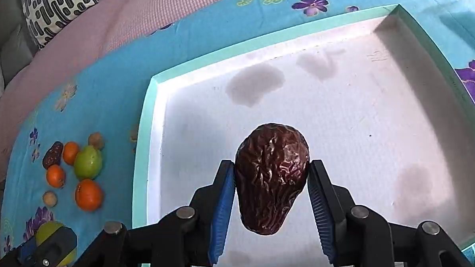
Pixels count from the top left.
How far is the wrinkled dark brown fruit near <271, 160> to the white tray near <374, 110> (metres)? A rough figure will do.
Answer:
about 0.13 meters
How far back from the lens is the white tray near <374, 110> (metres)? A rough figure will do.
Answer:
about 0.20 meters
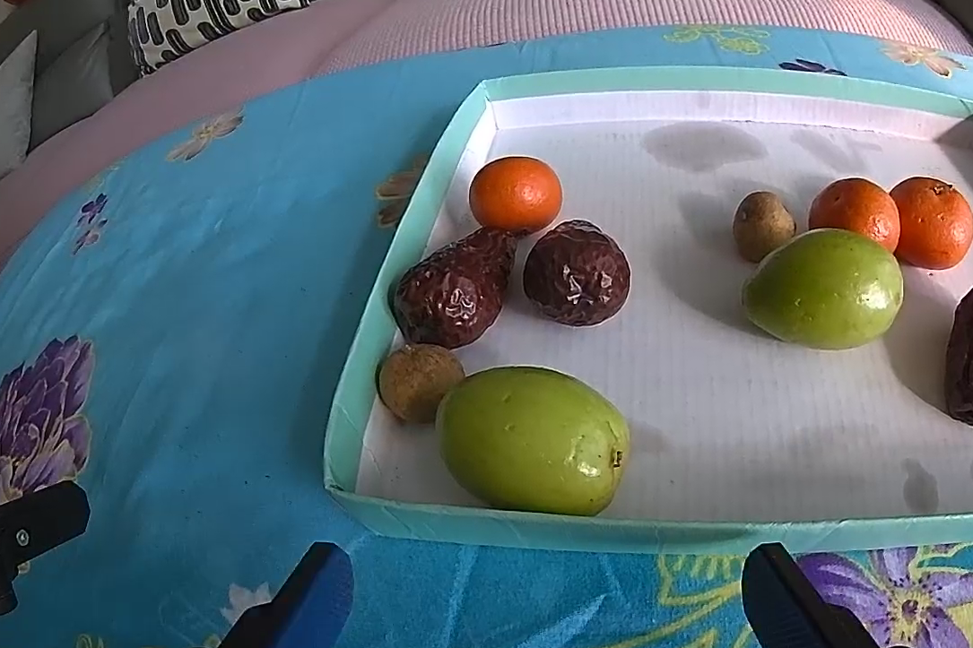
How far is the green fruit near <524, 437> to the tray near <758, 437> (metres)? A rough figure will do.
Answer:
about 0.07 meters
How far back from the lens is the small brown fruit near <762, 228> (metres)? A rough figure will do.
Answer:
about 0.18 meters
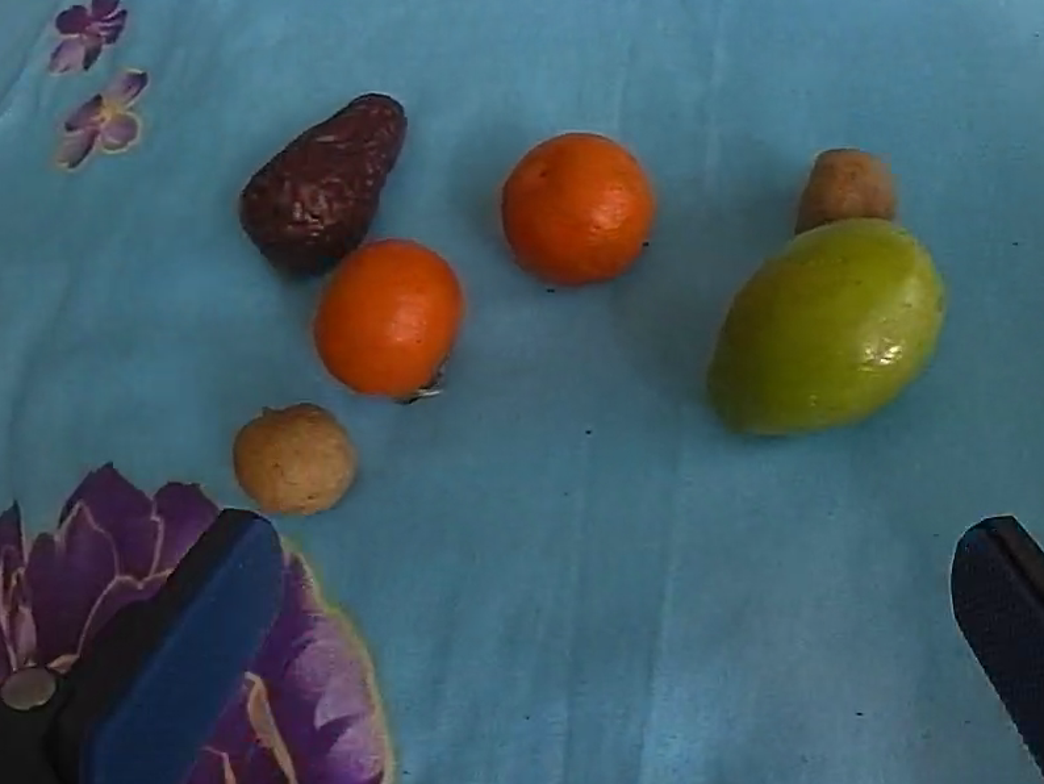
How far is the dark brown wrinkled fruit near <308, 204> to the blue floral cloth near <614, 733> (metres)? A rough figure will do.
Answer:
about 0.14 meters
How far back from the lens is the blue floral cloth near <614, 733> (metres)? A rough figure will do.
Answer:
about 0.14 meters
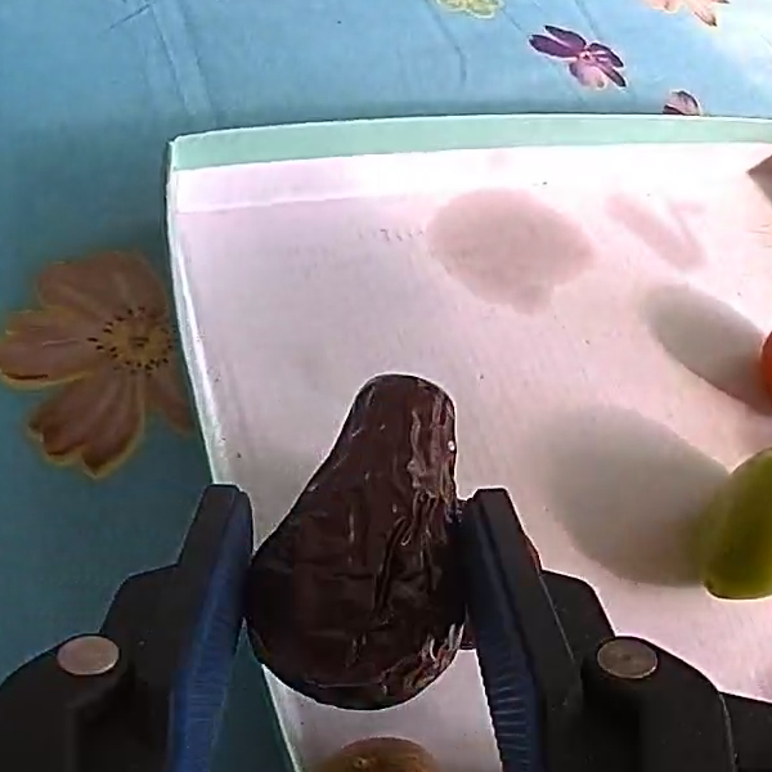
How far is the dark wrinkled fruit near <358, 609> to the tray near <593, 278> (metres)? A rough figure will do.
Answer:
about 0.19 meters
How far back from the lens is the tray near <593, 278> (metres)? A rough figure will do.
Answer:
about 0.26 meters
